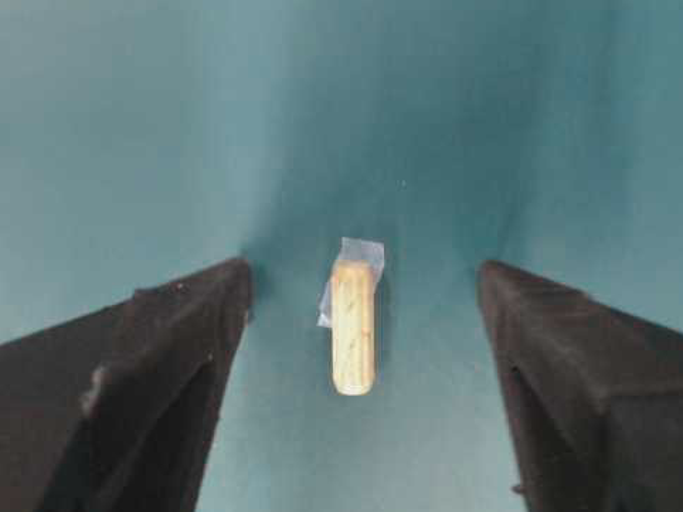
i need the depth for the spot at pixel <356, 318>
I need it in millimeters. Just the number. 178
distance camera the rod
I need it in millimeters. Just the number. 178
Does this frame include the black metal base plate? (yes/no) No
